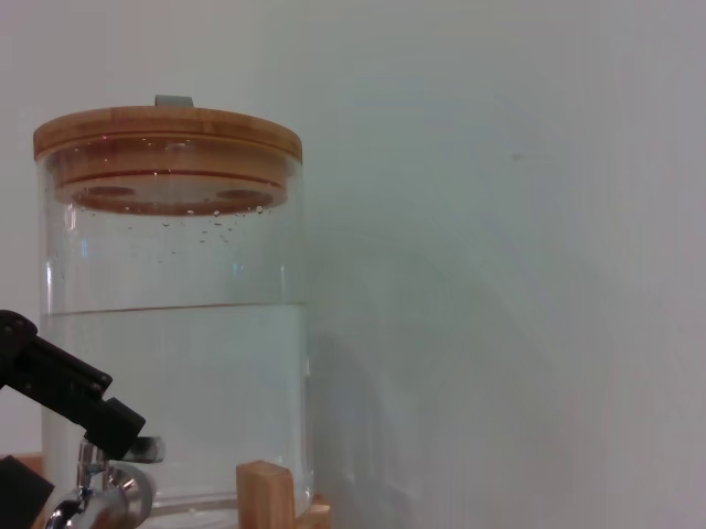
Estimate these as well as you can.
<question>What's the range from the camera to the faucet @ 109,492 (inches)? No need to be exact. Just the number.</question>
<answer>12</answer>
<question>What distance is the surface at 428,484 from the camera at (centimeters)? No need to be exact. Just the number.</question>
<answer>46</answer>
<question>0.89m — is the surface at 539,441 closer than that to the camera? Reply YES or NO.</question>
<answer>YES.</answer>
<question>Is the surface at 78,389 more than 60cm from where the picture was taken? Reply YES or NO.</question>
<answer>NO.</answer>
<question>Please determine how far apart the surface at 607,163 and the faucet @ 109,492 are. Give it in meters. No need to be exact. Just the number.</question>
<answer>0.32</answer>
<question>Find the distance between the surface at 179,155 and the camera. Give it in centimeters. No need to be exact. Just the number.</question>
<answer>34</answer>
